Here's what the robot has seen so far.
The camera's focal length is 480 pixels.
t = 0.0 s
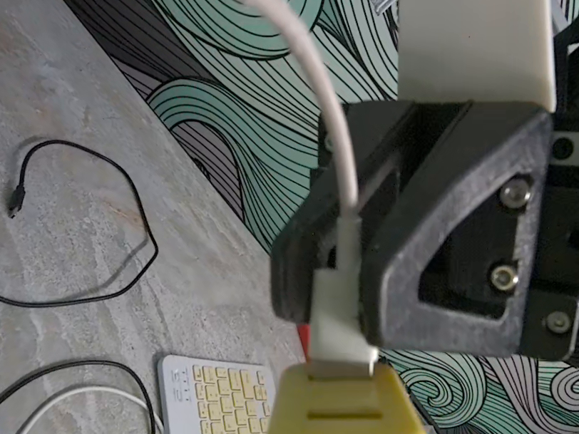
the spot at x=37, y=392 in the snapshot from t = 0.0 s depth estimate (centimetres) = 35
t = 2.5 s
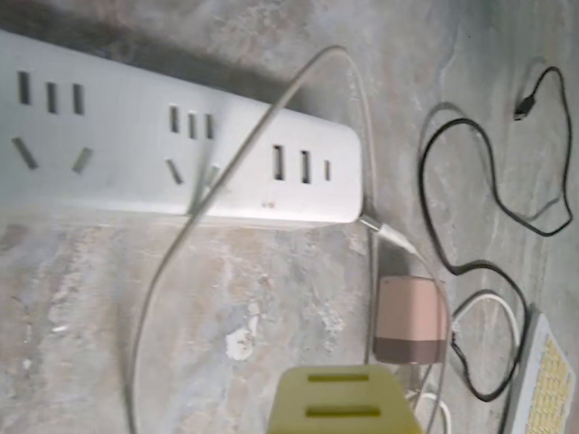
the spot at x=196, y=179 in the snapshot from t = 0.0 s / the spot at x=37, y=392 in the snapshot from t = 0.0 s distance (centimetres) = 32
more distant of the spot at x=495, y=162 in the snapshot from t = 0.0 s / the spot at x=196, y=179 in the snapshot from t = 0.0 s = spot at x=196, y=179 in the snapshot from t = 0.0 s
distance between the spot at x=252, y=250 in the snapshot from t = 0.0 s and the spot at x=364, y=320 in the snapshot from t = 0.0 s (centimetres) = 54
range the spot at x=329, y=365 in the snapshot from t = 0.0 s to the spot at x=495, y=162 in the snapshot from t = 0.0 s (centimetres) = 6
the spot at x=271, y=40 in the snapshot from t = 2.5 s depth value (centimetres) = 23
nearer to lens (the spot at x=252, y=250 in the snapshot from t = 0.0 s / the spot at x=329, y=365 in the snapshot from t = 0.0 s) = spot at x=329, y=365 in the snapshot from t = 0.0 s
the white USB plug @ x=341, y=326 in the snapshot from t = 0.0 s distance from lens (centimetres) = 10
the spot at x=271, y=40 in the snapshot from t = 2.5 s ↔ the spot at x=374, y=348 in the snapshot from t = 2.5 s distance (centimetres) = 15
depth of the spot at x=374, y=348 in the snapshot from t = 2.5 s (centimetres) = 25
